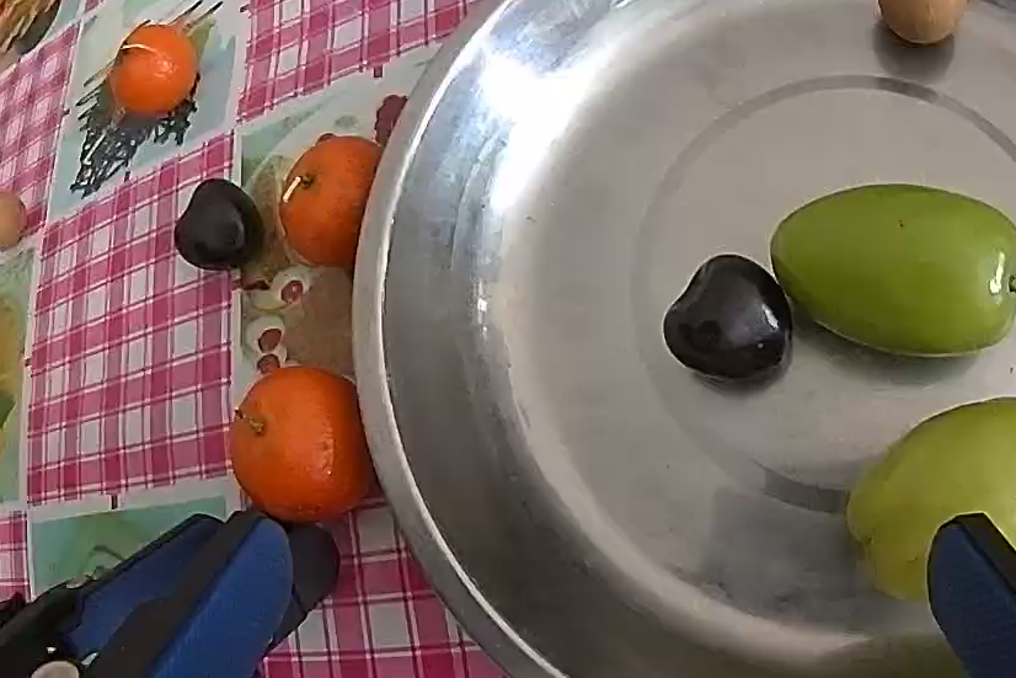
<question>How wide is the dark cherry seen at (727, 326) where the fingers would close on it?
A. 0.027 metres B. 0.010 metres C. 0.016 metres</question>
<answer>A</answer>
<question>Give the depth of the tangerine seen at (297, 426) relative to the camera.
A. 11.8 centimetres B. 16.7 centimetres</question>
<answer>B</answer>
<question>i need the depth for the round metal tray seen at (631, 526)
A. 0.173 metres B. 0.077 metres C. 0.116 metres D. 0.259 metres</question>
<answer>A</answer>
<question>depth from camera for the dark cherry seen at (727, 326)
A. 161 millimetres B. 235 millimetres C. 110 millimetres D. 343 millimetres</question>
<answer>A</answer>
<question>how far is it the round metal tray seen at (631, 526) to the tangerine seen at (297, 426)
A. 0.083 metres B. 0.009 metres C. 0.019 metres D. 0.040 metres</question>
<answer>A</answer>
